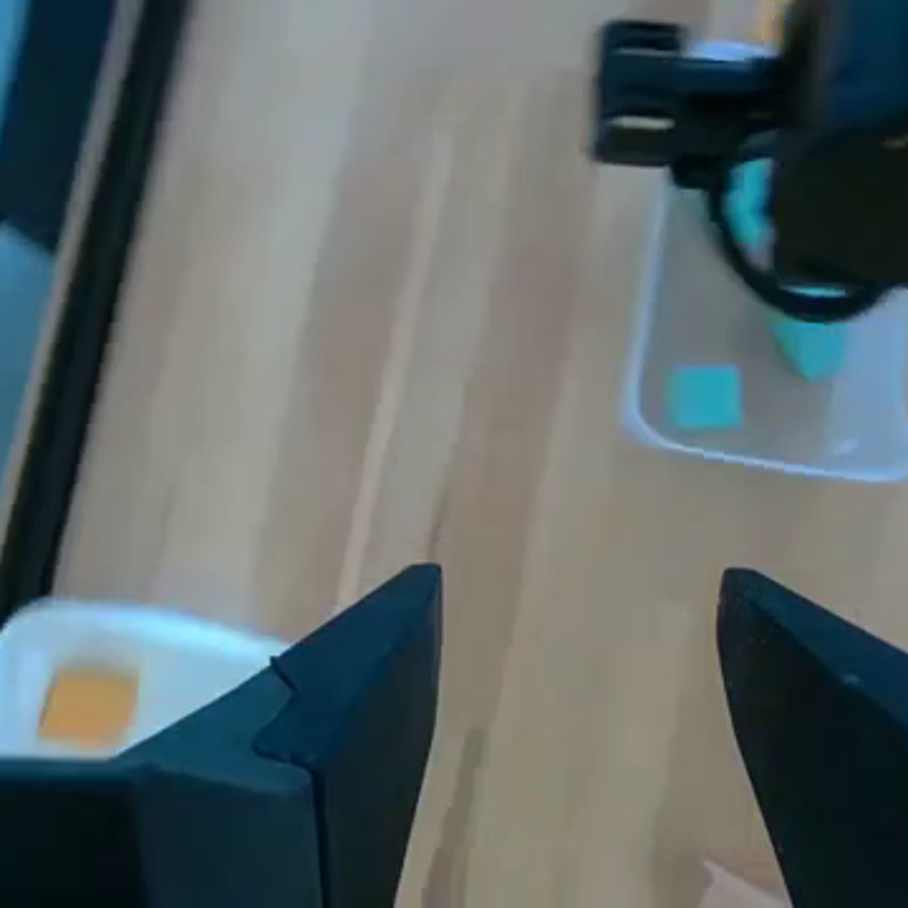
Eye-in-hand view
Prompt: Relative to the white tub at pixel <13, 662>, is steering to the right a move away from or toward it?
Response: away from

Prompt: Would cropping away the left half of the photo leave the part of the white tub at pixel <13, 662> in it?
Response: no

